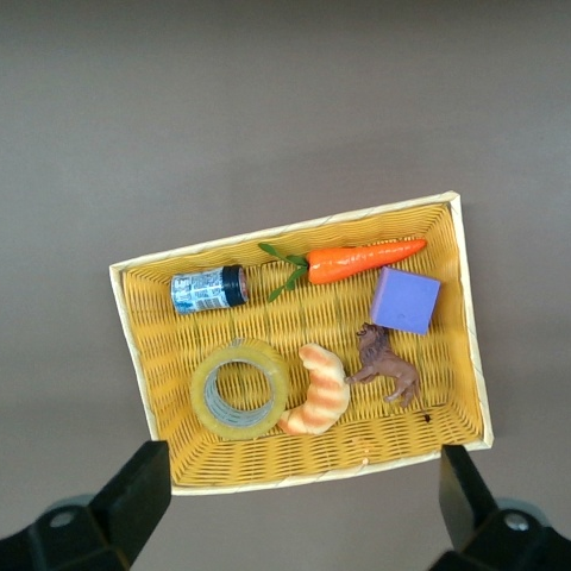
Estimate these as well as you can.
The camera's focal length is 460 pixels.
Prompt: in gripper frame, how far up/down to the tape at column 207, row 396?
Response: Down by 4.4 in.

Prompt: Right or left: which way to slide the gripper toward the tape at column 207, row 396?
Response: Left.

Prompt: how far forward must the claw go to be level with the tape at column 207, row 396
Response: 14.4 in.

